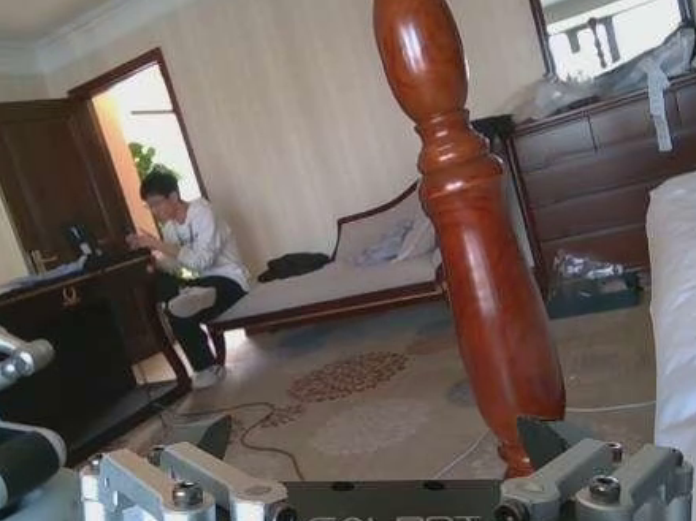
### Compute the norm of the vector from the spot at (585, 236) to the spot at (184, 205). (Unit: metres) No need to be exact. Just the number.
2.1

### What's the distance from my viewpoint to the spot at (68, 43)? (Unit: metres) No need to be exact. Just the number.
4.6

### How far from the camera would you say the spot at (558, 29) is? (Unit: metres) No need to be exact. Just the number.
3.3

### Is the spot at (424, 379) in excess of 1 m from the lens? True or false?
True.

